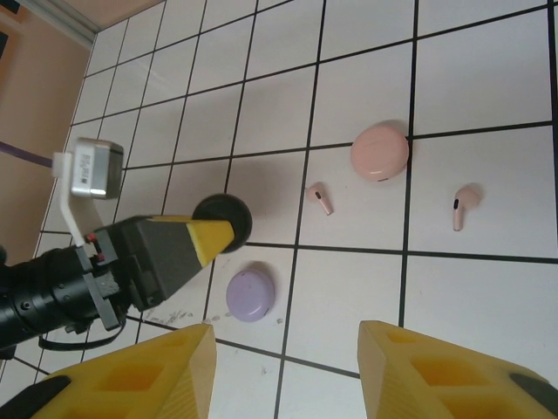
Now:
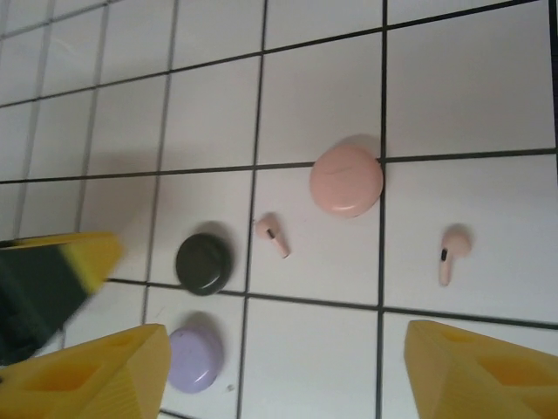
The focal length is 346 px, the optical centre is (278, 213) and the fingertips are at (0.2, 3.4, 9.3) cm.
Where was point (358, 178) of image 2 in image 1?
[389, 148]
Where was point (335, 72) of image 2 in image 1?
[374, 74]
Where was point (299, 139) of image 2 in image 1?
[343, 125]
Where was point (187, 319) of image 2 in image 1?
[247, 268]
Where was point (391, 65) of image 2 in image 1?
[419, 66]
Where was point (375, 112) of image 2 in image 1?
[405, 101]
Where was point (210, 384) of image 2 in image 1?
[264, 315]
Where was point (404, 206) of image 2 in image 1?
[426, 171]
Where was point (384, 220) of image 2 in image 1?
[410, 183]
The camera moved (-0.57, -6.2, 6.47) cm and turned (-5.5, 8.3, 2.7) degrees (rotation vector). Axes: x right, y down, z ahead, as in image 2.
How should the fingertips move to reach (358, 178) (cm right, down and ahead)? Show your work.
In image 1: (389, 148)
Lens distortion: small
Without the rotation = (389, 148) rotated by (5.5, -8.3, -2.7) degrees = (334, 112)
Disparity in y = 112 − 178 = -66 px
Pixels from centre = 112 − 213 = -101 px
Depth = (focal length × move down − pixels from centre × move ahead) ÷ disparity = (346 × (-6.2) − (-101) × 6.47) ÷ (-66) = (-2145.2 − (-653.47)) ÷ (-66) = -1491.73 ÷ (-66) = 22.6 cm
Right of the camera = (x − centre x) × depth ÷ focal length = (358 − 278) × 22.6 ÷ 346 = 5.2 cm
Down from the camera = (y − centre y) × depth ÷ focal length = (178 − 213) × 22.6 ÷ 346 = -2.3 cm
From the fingertips = (right, down, depth) − fingertips = (5.2, -2.3, 22.6) − (0.2, 3.4, 9.3) = (5.0, -5.7, 13.3) cm
If I closed now, would that point be between the fingertips? no
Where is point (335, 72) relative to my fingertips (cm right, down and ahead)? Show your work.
In image 1: (374, 74)
Lens distortion: small
Without the rotation = (374, 74) rotated by (5.5, -8.3, -2.7) degrees = (317, 35)
Disparity in y = 35 − 72 = -37 px
Pixels from centre = 35 − 213 = -178 px
Depth = (focal length × move down − pixels from centre × move ahead) ÷ disparity = (346 × (-6.2) − (-178) × 6.47) ÷ (-37) = (-2145.2 − (-1151.66)) ÷ (-37) = -993.54 ÷ (-37) = 26.9 cm
Right of the camera = (x − centre x) × depth ÷ focal length = (335 − 278) × 26.9 ÷ 346 = 4.4 cm
Down from the camera = (y − centre y) × depth ÷ focal length = (72 − 213) × 26.9 ÷ 346 = -11.0 cm
From the fingertips = (right, down, depth) − fingertips = (4.4, -11.0, 26.9) − (0.2, 3.4, 9.3) = (4.2, -14.4, 17.6) cm
If I closed now, would that point be between the fingertips? no
